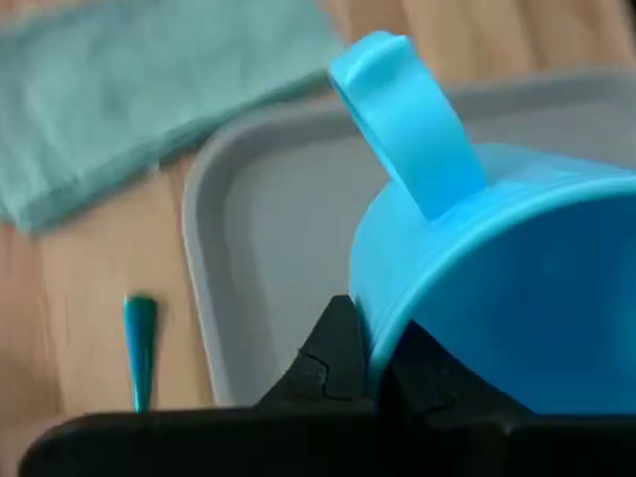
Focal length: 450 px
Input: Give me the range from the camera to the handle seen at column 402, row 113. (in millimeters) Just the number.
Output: 78
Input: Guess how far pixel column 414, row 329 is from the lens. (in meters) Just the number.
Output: 0.085
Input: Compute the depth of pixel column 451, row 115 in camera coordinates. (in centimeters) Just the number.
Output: 7.9
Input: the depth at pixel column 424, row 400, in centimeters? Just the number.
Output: 6.1
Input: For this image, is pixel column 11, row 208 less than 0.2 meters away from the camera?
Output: No.
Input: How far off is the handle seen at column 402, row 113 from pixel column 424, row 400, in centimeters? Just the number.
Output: 4.7
